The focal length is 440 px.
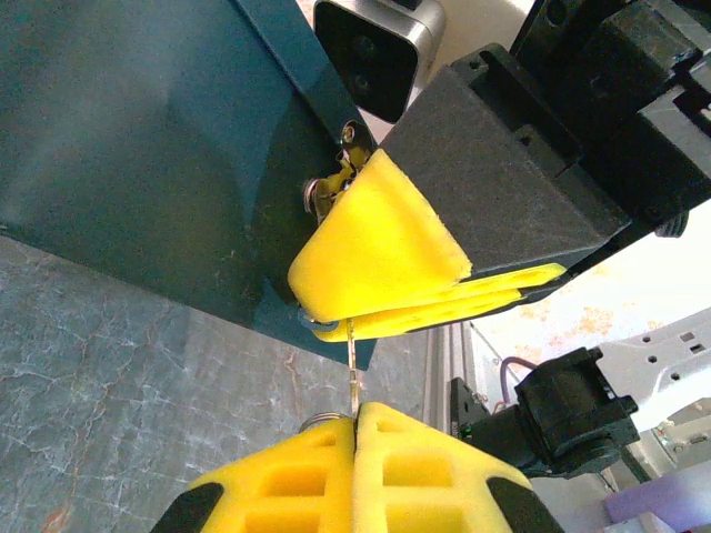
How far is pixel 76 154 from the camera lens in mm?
77

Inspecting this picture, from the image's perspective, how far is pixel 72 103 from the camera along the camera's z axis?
0.075 metres

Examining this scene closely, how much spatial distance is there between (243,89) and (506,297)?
9.0 cm

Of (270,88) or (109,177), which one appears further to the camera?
(270,88)

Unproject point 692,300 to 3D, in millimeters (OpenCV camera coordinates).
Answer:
(482, 46, 608)

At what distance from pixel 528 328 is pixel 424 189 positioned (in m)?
0.665

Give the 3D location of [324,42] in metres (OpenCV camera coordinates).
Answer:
(-0.010, -0.085, 0.165)

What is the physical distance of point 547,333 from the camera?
692 mm

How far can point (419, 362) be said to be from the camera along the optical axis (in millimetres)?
466

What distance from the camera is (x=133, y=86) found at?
0.083 metres

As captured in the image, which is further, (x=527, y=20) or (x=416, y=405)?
(x=416, y=405)

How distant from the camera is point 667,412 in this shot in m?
0.332

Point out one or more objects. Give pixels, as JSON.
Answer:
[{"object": "padlock", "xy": [308, 322]}, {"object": "metal latch", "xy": [328, 191]}, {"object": "key", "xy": [353, 372]}]

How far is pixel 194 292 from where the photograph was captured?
0.104 m

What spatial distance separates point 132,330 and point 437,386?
337 millimetres

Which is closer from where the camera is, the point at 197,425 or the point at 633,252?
the point at 197,425

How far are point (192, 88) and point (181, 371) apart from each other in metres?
0.169

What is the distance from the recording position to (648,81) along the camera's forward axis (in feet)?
0.302
